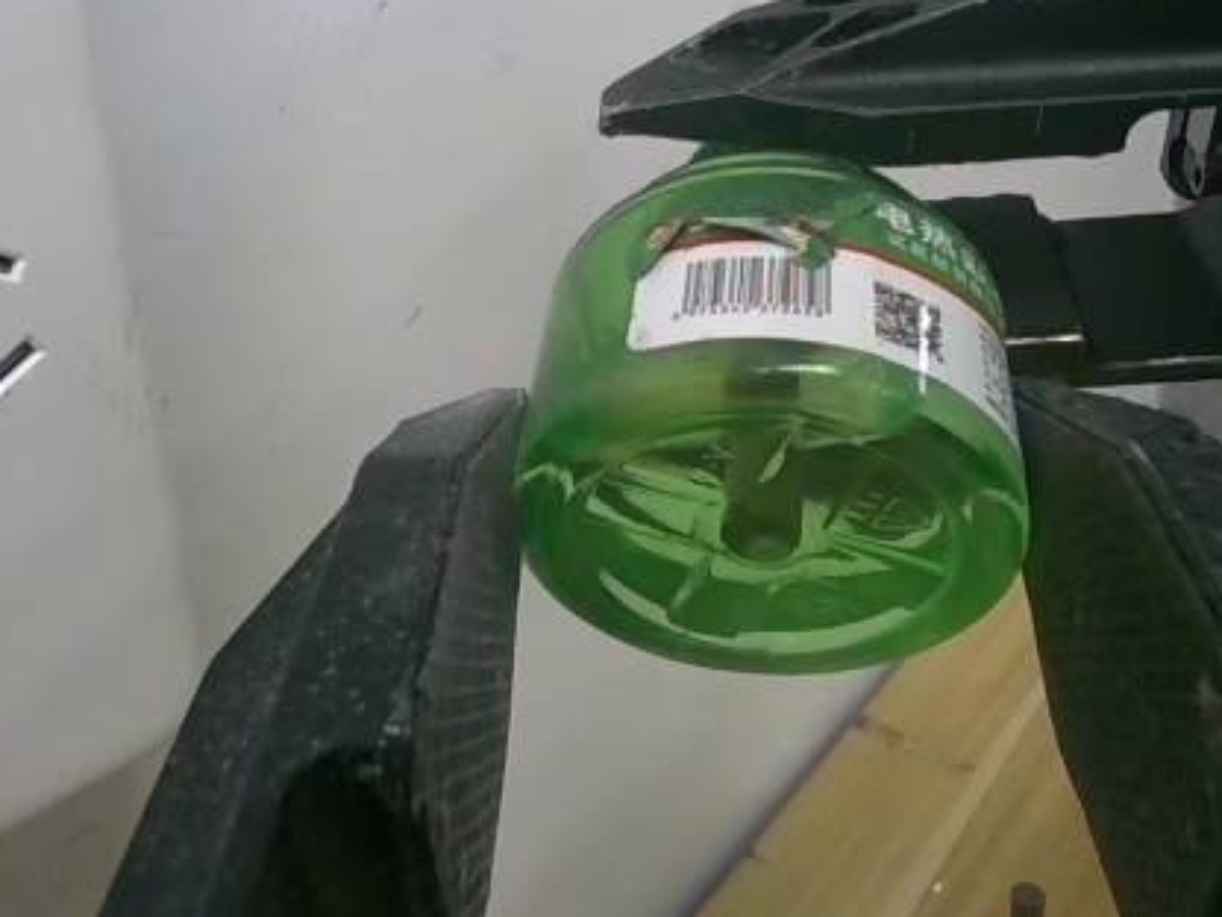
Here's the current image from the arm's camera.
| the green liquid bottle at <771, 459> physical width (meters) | 0.037 |
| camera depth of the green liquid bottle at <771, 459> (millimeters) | 86 |
